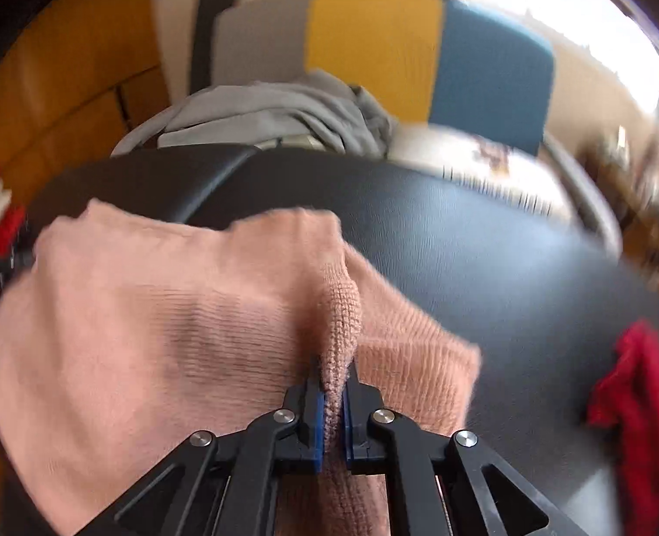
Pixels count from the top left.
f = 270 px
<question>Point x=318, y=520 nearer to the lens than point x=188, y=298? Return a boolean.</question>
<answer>true</answer>
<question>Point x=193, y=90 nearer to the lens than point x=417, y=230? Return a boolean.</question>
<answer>false</answer>
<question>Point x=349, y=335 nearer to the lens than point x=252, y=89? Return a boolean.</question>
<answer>true</answer>
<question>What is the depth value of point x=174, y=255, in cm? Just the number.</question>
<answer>19.3</answer>
